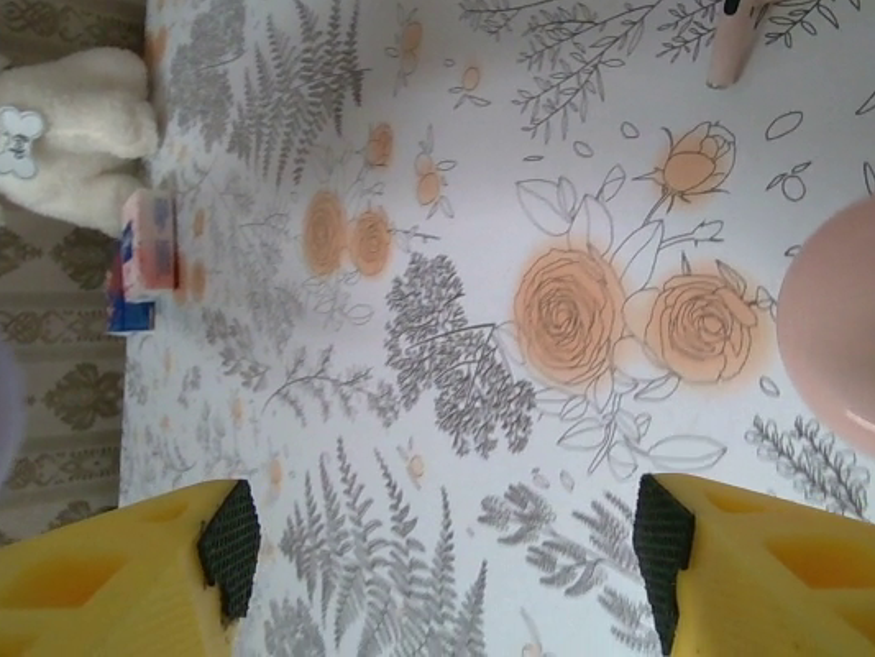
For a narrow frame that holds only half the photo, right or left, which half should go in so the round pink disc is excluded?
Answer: left
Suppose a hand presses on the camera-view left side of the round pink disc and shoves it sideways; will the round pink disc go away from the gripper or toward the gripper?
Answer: away from the gripper
